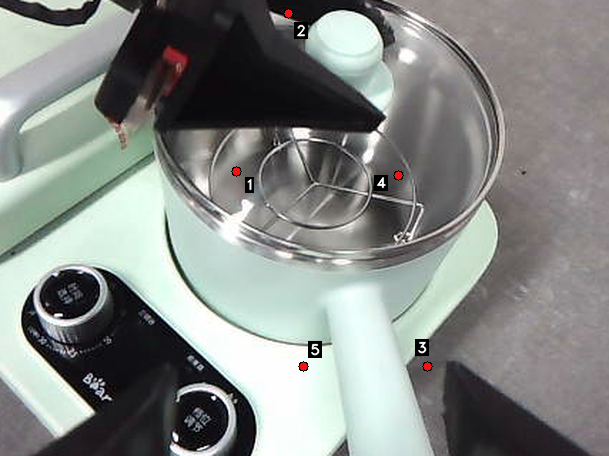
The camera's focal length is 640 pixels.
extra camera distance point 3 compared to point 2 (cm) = 9.9
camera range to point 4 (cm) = 33.5
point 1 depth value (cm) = 31.2
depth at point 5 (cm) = 31.3
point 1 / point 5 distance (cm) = 10.1
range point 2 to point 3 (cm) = 21.9
